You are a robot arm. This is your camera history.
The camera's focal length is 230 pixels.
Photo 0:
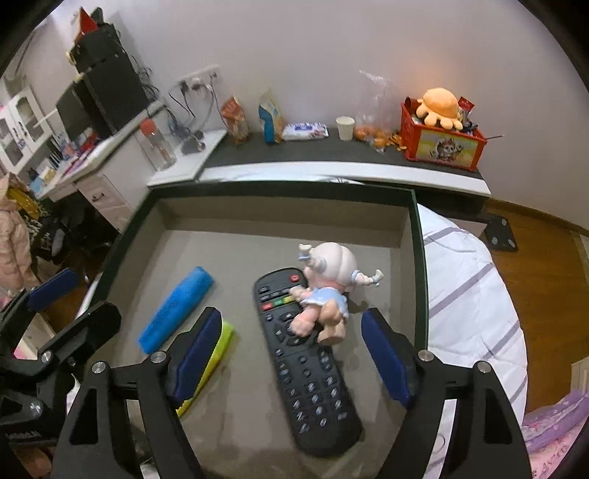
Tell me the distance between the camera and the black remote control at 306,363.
The distance from the camera to the black remote control at 306,363 is 14.3 centimeters.
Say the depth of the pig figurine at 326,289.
The camera sees the pig figurine at 326,289 at a depth of 15.0 centimeters.
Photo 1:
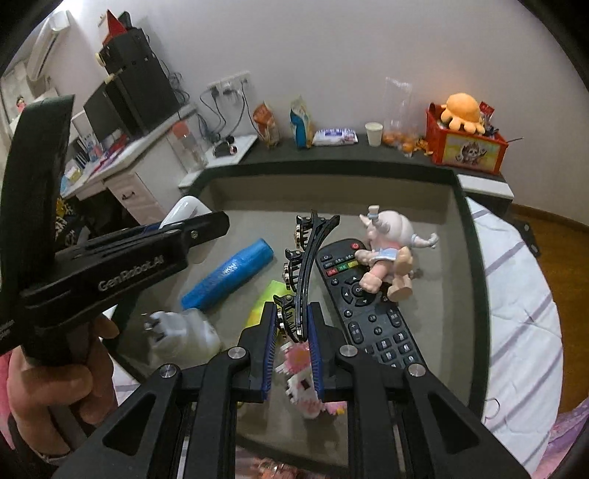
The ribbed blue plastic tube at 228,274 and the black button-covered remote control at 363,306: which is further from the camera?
Between the ribbed blue plastic tube at 228,274 and the black button-covered remote control at 363,306, the object deeper in the scene is the ribbed blue plastic tube.
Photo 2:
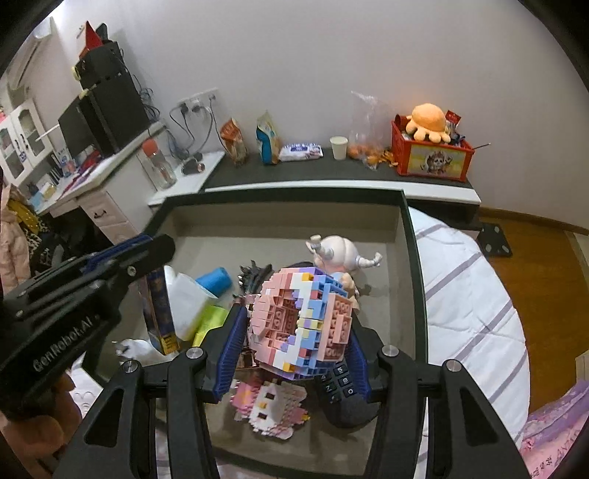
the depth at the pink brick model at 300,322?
Along the camera's viewing axis, the pink brick model at 300,322 is 8.9 centimeters out.
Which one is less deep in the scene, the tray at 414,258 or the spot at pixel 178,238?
Comparing the tray at 414,258 and the spot at pixel 178,238, the smaller distance from the camera belongs to the tray at 414,258.
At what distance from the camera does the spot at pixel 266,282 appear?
The camera sees the spot at pixel 266,282 at a depth of 11.4 centimeters.
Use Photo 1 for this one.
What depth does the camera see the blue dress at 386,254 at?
The distance from the camera to the blue dress at 386,254 is 14.6 centimeters.
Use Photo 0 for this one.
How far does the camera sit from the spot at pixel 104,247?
The z-distance from the camera to the spot at pixel 104,247 is 135.8 centimeters.
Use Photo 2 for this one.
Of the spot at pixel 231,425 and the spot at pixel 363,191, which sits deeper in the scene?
Comparing the spot at pixel 231,425 with the spot at pixel 363,191, the object at greater depth is the spot at pixel 363,191.
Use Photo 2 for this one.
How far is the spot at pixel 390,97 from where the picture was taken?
From where the picture was taken, the spot at pixel 390,97 is about 72.1 centimeters away.
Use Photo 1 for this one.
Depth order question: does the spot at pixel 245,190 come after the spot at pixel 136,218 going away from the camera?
no
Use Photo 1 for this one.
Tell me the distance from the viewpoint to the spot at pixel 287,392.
The spot at pixel 287,392 is at a depth of 12.3 centimeters.
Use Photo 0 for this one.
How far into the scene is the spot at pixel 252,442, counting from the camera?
The scene depth at the spot at pixel 252,442 is 12.6 centimeters.
